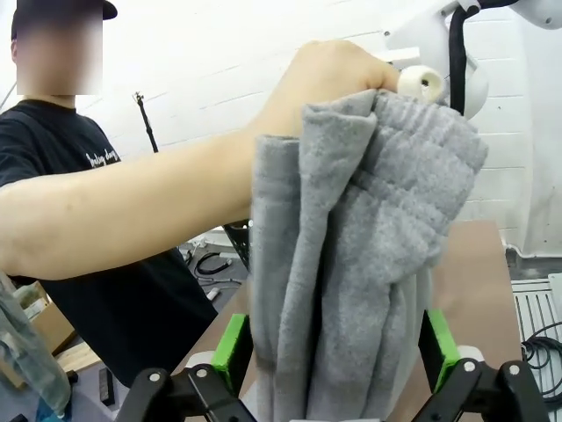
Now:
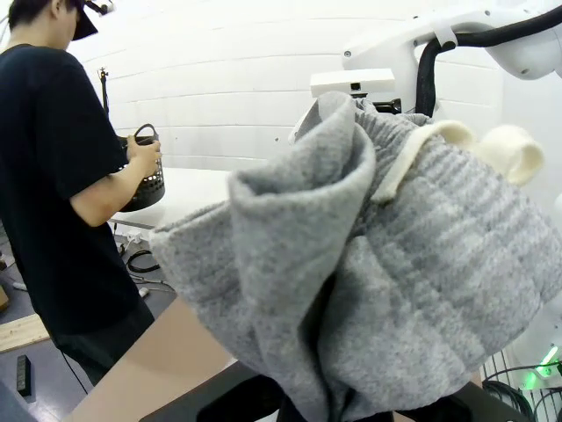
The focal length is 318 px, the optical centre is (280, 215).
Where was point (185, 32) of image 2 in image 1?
[208, 42]
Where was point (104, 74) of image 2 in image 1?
[140, 97]
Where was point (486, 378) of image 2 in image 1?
[534, 334]
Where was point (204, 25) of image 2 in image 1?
[224, 31]
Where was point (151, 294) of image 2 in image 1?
[222, 293]
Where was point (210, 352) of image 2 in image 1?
hidden
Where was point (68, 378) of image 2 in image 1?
hidden
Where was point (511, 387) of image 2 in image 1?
[559, 341]
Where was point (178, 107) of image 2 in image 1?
[218, 113]
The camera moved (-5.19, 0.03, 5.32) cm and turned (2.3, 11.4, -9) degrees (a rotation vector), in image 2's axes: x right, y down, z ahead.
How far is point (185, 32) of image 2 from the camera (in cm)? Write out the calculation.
Match in image 1: (208, 42)
Lens distortion: too large to triangulate
Estimated depth ~ 166.4 cm
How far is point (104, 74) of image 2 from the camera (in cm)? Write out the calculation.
Match in image 1: (140, 97)
Lens distortion: too large to triangulate
Estimated depth ~ 146.9 cm
